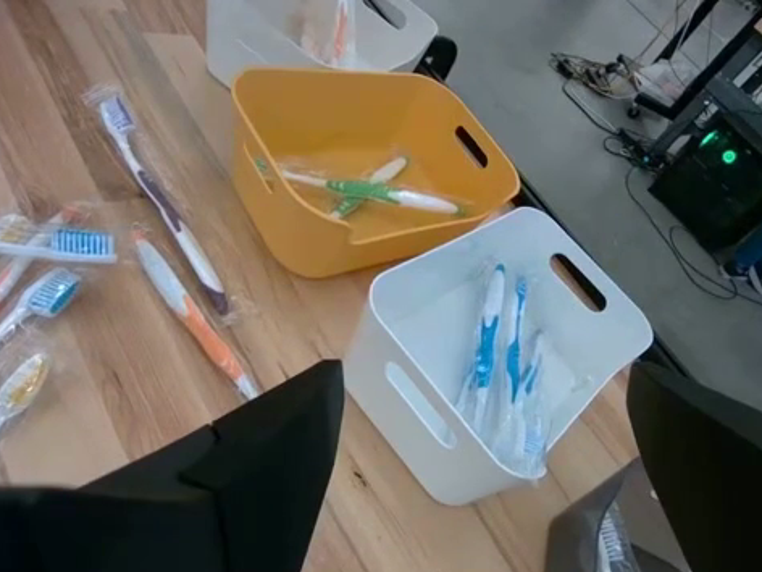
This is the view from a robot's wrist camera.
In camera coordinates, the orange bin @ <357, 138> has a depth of four hundred sixty-six millimetres.
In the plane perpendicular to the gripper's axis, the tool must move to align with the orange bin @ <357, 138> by eighty-three millimetres to the left and twenty millimetres up.
